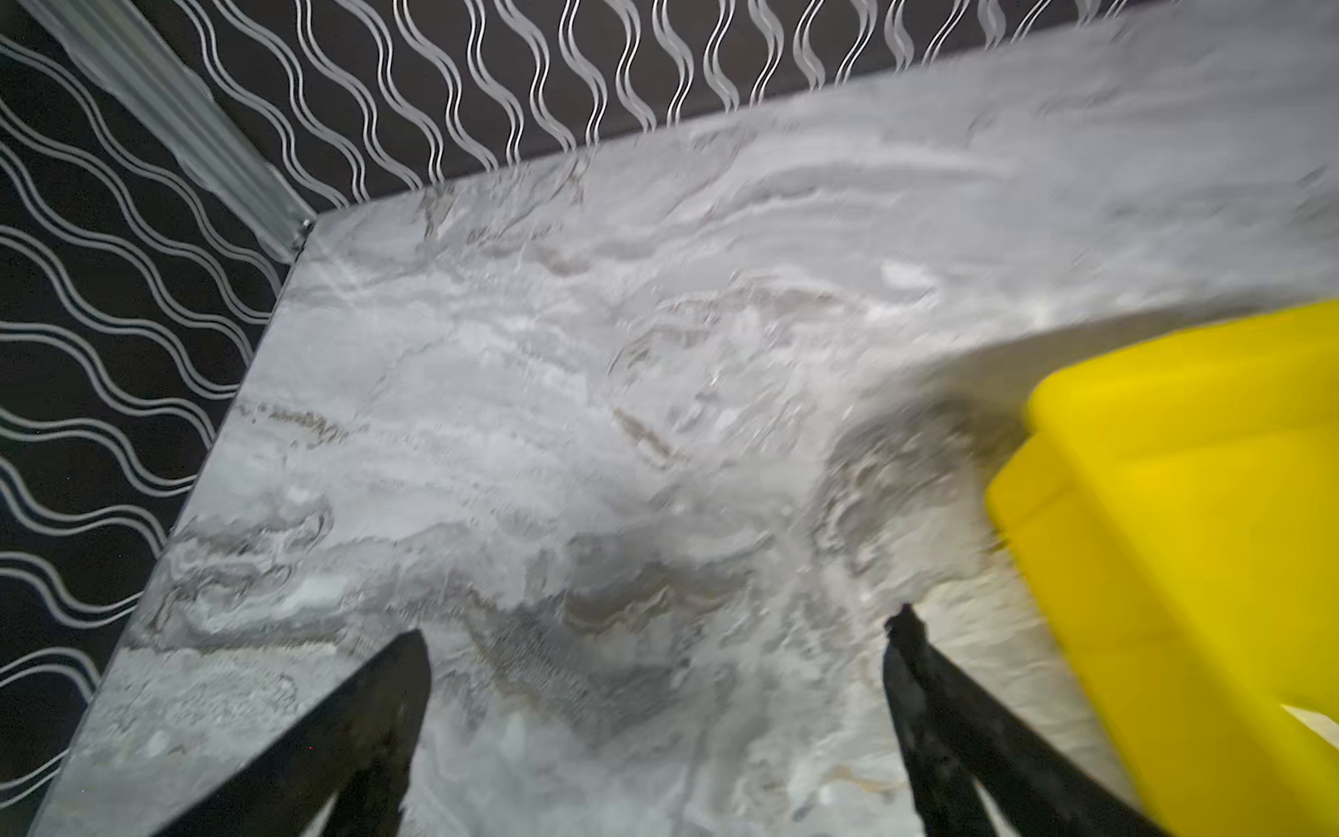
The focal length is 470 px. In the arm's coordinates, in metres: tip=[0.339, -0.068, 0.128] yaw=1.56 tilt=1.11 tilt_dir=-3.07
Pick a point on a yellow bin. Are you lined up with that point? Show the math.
Yellow bin: pixel (1183, 617)
Where the gripper would land if it went straight down: (715, 720)
Error right in the image ≈ 0.127 m
Error up in the image ≈ 0.013 m
Image right, in the arm's axes = (cos(yaw), sin(yaw)) = (cos(1.56), sin(1.56)) = (0.011, 1.000)
Image up, in the arm's axes = (-sin(yaw), cos(yaw)) = (-1.000, 0.011)
Move = error right × image right + error up × image up = 0.127 × (0.011, 1.000) + 0.013 × (-1.000, 0.011) = (-0.012, 0.127) m
New position = tip + move = (0.339, -0.068) + (-0.012, 0.127) = (0.327, 0.059) m
Length of the move = √((-0.012)² + 0.127²) = 0.128 m
Lined up (within 0.02 m)? 0.128 ≥ 0.02, so no
